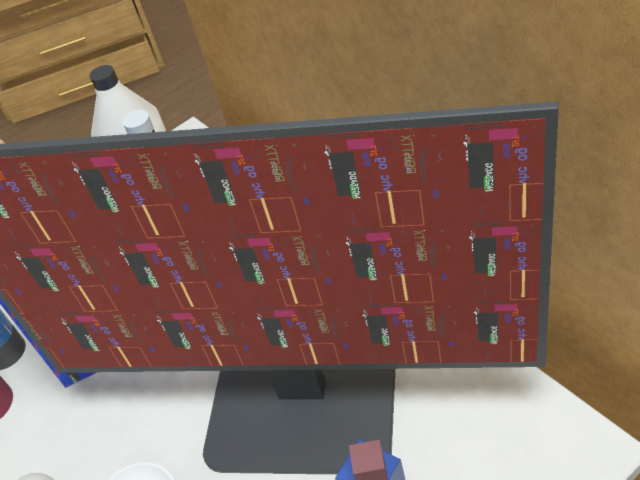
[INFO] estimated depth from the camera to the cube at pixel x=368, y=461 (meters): 0.684
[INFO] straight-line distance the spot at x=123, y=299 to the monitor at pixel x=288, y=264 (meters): 0.188
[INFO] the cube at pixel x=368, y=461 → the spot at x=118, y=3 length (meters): 2.325
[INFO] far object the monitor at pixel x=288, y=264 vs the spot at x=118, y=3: spot at x=118, y=3
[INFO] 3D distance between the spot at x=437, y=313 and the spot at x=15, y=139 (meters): 2.325
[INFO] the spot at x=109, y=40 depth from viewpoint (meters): 2.741
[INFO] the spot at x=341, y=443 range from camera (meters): 0.896
